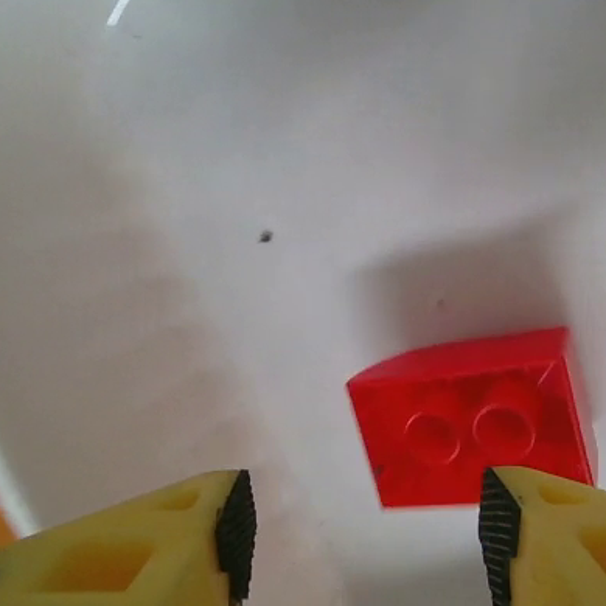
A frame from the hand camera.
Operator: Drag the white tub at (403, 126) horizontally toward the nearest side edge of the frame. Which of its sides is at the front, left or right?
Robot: right
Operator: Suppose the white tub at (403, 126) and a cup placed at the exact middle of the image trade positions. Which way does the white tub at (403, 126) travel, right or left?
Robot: left
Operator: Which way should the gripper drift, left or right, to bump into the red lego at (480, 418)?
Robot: right
